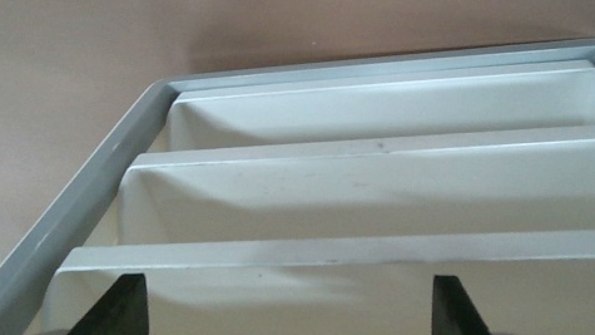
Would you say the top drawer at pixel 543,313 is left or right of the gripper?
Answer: Right
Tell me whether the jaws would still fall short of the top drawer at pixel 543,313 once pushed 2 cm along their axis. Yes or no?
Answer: No
